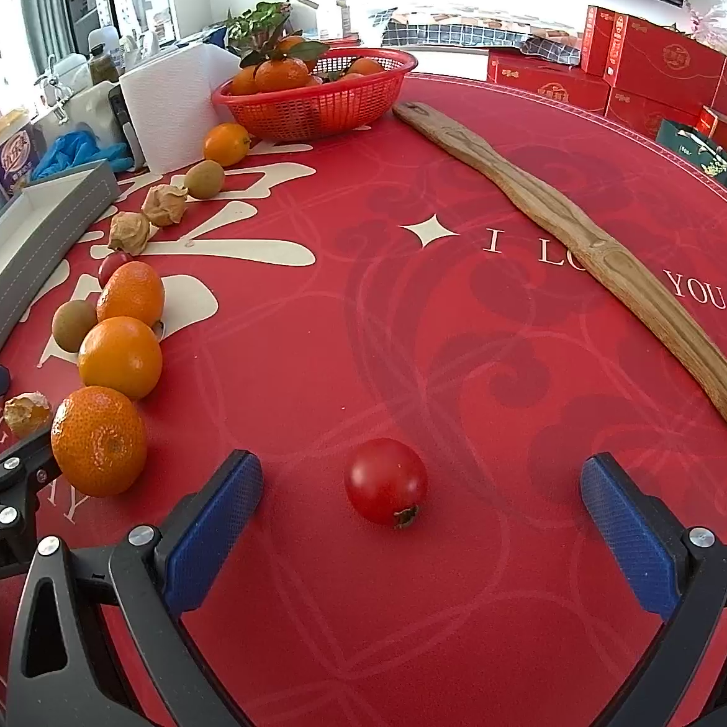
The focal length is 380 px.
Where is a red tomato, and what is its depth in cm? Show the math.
Location: (383, 473)
Opposite edges: (347, 462), (423, 500)
Apparent size = √((423 - 347)² + (500 - 462)²) = 85 px
Physical size ≈ 2.4 cm
Distance = focal length × physical size / apparent size = 380 × 2.4 / 85 = 10.7 cm
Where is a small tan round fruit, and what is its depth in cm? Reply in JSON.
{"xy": [204, 182], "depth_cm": 19.7}
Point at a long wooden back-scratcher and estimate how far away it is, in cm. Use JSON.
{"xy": [528, 193], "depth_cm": 19.5}
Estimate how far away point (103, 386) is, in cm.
10.5
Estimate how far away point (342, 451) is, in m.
0.118
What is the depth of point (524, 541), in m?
0.101
